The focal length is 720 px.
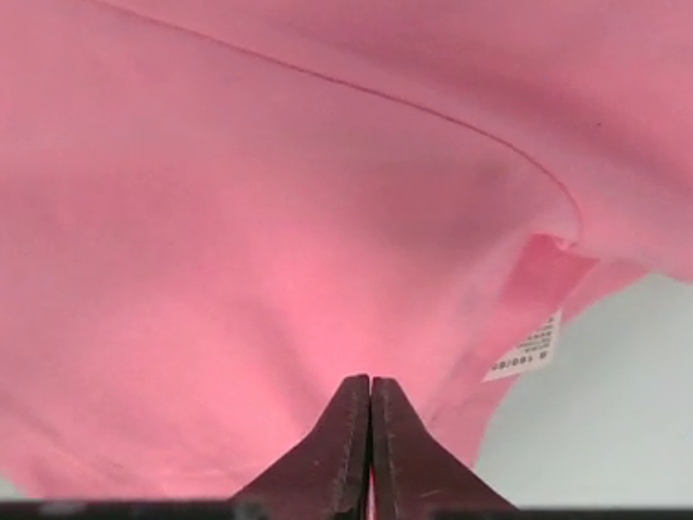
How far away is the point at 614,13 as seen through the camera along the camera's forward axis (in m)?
0.178

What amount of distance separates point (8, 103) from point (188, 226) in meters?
0.054

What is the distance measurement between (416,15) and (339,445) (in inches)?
4.17

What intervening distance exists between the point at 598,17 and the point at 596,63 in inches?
0.46

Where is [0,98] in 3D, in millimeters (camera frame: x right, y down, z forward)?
(-80, -37, 172)

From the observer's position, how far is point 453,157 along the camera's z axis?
0.642ft

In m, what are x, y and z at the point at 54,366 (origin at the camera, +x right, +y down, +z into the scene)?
(-0.088, 0.032, 0.218)

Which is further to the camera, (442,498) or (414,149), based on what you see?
(414,149)

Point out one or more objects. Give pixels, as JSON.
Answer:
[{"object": "white care label", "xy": [522, 348]}]

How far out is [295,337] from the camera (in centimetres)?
22.5

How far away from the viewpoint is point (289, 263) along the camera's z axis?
0.715ft

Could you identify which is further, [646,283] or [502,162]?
[646,283]

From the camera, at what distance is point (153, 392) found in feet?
0.716

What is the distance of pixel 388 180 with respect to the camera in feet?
0.671

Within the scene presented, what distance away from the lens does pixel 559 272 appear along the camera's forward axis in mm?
214

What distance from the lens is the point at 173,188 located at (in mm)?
197

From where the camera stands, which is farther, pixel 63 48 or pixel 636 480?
pixel 636 480

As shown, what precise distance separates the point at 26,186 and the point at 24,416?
73mm
